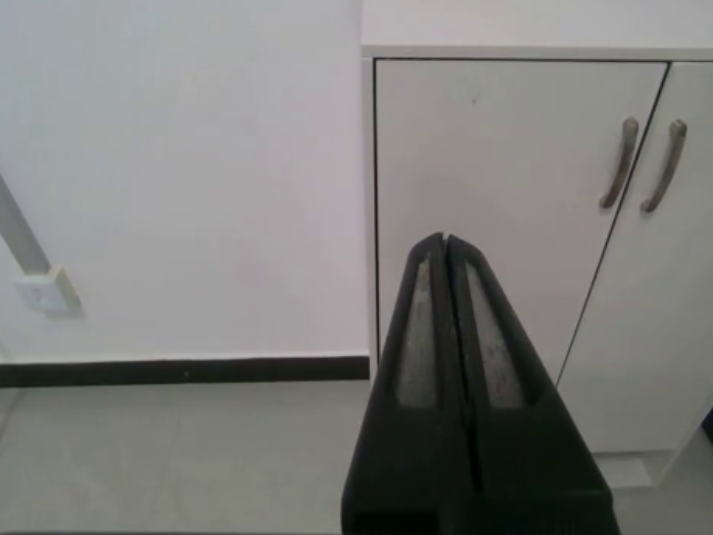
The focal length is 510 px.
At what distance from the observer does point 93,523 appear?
2.789 feet

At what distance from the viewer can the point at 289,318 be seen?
3.253 feet

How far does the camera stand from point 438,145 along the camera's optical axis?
1.478 ft

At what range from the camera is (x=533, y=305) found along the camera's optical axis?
22.83 inches

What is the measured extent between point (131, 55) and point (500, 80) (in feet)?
1.672

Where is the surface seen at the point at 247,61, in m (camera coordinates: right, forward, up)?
(-0.143, 0.693, 0.272)

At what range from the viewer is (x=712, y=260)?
53.4cm

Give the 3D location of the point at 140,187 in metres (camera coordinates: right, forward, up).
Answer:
(-0.330, 0.817, 0.122)

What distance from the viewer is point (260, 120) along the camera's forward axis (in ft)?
2.432

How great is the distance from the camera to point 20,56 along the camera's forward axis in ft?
2.295

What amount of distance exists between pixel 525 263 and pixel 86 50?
0.614 metres

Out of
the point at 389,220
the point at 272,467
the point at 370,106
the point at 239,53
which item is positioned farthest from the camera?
the point at 272,467

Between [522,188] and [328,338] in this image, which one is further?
[328,338]

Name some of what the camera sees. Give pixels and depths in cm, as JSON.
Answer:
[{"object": "pale floor", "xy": [142, 454], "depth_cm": 99.8}]

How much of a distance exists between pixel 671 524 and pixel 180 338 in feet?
3.179

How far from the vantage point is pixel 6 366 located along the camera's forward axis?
3.554 ft

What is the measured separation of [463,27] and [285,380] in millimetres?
826

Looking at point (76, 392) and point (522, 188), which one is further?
point (76, 392)
